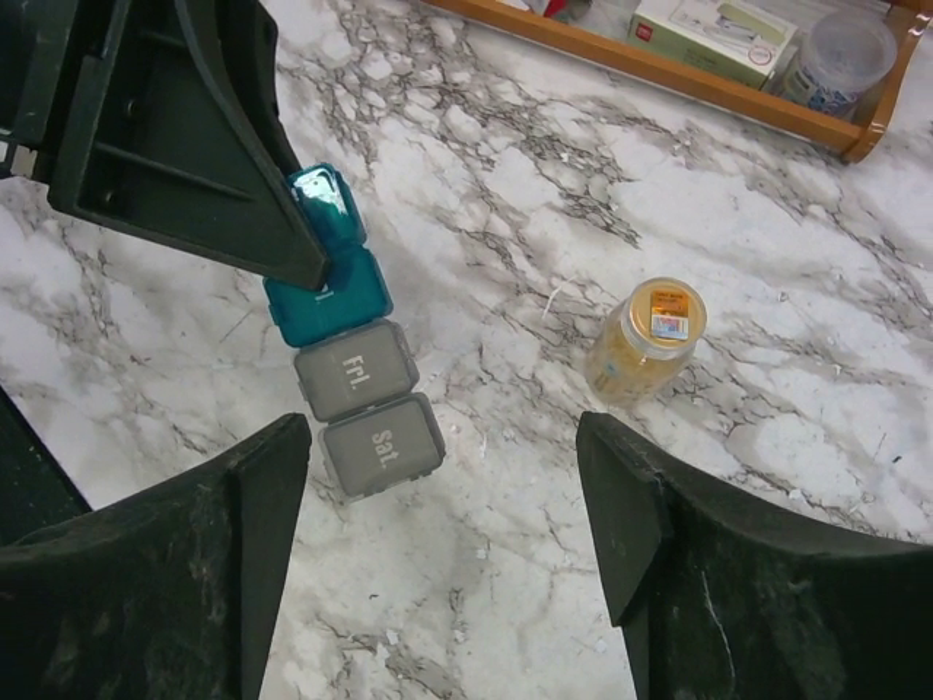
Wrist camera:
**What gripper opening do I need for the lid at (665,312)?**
About 37 mm.

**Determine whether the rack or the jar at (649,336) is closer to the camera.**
The jar.

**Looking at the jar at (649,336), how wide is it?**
About 46 mm.

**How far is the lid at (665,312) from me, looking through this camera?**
About 283 mm.

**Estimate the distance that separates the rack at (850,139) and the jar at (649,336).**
About 262 mm.

